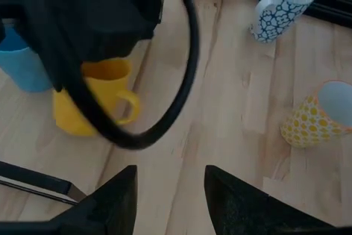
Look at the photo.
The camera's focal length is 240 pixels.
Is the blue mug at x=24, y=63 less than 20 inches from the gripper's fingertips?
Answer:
Yes.
